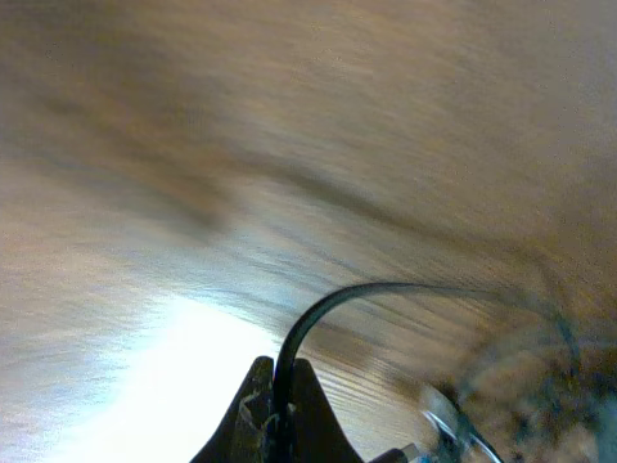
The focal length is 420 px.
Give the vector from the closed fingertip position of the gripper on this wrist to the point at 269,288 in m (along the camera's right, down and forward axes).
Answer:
(-0.007, -0.017, 0.027)

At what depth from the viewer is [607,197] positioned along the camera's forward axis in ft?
0.58

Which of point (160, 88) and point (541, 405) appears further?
point (541, 405)

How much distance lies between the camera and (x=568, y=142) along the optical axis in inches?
5.98

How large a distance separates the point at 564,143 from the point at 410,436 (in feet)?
0.46

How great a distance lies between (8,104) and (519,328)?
0.21 metres

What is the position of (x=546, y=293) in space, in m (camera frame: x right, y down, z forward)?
(0.107, 0.028, 0.191)

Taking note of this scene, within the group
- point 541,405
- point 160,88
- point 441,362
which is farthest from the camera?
point 541,405

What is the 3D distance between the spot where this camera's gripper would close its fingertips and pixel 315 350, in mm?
48

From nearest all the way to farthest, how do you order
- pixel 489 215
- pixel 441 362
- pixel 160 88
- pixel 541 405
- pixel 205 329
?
pixel 160 88, pixel 205 329, pixel 489 215, pixel 441 362, pixel 541 405

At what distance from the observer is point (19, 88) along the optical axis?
7.6 cm

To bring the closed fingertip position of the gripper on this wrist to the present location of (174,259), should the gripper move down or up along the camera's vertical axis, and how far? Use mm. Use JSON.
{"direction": "up", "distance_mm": 27}

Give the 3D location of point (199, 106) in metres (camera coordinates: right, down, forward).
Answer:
(-0.024, -0.028, 0.092)

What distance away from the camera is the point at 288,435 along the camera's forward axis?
0.07 metres

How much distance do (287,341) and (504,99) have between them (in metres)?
0.10

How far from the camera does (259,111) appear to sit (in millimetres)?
99

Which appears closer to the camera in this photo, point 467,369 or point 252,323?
point 252,323

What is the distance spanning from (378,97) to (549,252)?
114mm

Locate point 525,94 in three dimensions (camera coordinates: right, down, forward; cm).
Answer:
(6.8, -4.3, 13.3)

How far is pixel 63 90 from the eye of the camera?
8.0cm

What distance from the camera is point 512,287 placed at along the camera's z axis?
0.18 m

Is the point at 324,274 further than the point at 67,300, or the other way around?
the point at 324,274

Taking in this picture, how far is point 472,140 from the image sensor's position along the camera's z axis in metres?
0.13

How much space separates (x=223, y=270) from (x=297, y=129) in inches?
1.67

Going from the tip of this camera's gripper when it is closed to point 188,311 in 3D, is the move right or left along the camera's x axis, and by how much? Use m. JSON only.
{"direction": "left", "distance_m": 0.028}

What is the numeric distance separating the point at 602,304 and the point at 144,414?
22.2 centimetres

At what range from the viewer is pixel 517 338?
19.7cm
